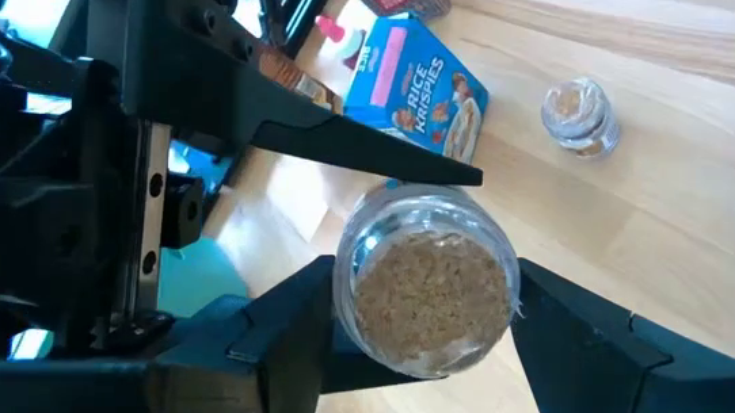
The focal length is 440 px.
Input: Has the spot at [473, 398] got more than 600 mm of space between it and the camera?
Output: no
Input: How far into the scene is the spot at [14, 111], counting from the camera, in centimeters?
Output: Looks like 9.1 cm.
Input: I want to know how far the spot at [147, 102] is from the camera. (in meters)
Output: 0.083 m, roughly.
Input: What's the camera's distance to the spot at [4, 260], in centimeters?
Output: Depth: 8.8 cm.
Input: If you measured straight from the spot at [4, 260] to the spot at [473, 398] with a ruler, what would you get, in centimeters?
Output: Best guess: 30.8 cm.
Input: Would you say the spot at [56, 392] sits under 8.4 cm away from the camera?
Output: yes
